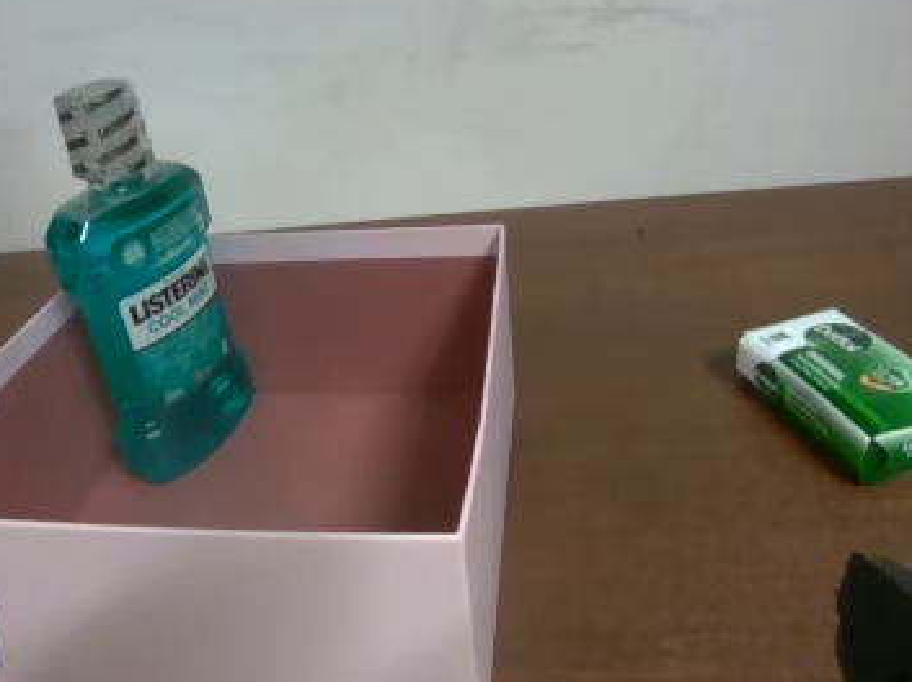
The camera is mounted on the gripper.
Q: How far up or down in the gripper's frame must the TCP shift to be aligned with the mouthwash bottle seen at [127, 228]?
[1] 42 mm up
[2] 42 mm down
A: 2
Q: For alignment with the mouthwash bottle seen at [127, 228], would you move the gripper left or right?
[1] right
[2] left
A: 2
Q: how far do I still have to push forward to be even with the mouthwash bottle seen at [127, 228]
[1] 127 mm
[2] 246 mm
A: 2
